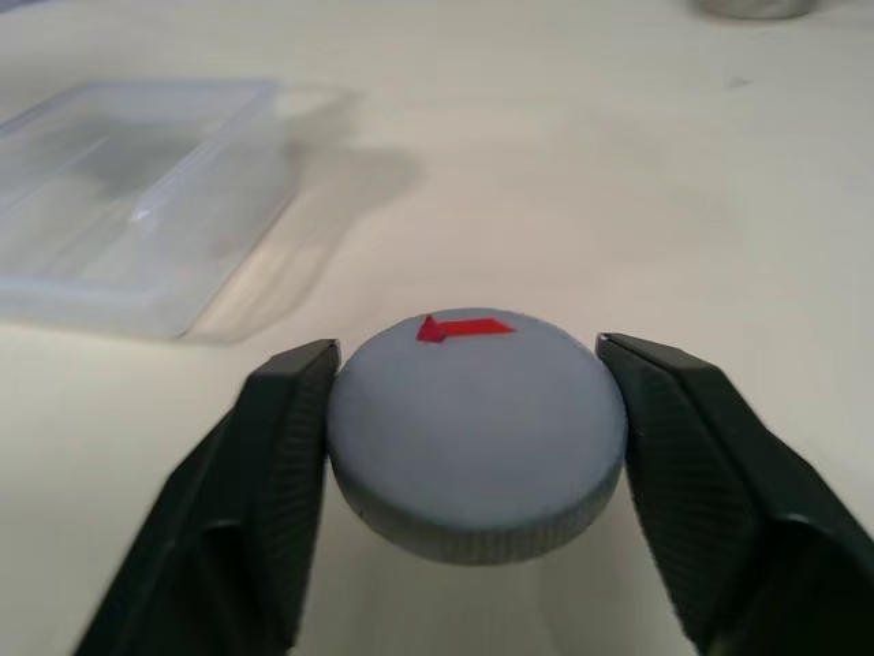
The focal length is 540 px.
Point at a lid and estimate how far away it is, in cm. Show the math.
Pixel: (475, 429)
Edge pixels: (328, 436), (626, 436)
Span in pixels = 626 − 328 = 298 px
True span ≈ 4.5 cm
Distance = focal length × true span ÷ span in pixels = 540 × 4.5 ÷ 298 = 8.2 cm
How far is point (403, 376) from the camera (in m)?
0.089
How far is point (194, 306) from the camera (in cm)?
19.4
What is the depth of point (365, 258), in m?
0.215
